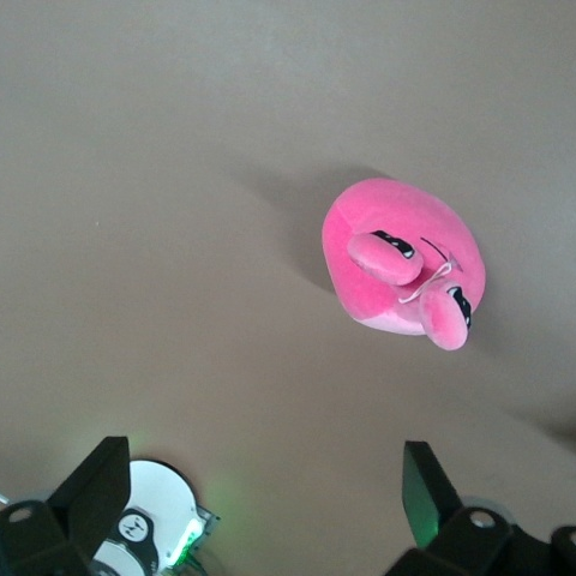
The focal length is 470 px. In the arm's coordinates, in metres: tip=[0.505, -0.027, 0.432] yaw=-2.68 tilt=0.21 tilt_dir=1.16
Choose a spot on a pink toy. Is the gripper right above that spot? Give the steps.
Pink toy: at (403, 258)
Spot straight below the gripper: (337, 283)
Error right in the image ≈ 0.059 m
Error up in the image ≈ 0.040 m
Image right, in the arm's axes = (cos(yaw), sin(yaw)) = (cos(-2.68), sin(-2.68)) = (-0.895, -0.445)
Image up, in the arm's axes = (-sin(yaw), cos(yaw)) = (0.445, -0.895)
Move = error right · image right + error up · image up = 0.059 · (-0.895, -0.445) + 0.040 · (0.445, -0.895) = (-0.035, -0.062) m
New position = tip + move = (0.505, -0.027) + (-0.035, -0.062) = (0.470, -0.089) m
Distance to move = √((-0.035)² + (-0.062)²) = 0.071 m
Lined up (within 0.02 m)? 0.071 ≥ 0.02, so no
